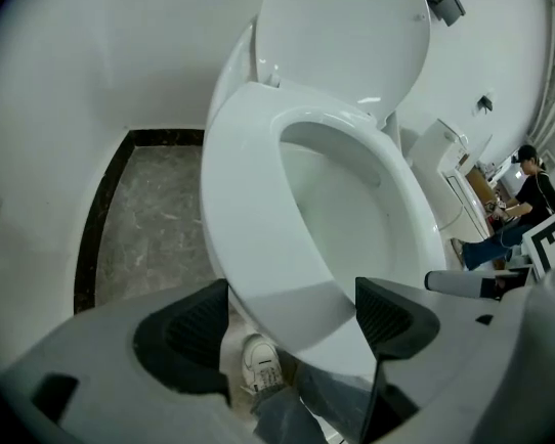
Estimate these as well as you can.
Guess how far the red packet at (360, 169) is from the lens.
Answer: Red packet not found.
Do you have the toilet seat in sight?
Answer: Yes.
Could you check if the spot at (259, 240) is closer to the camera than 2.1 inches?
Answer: No.
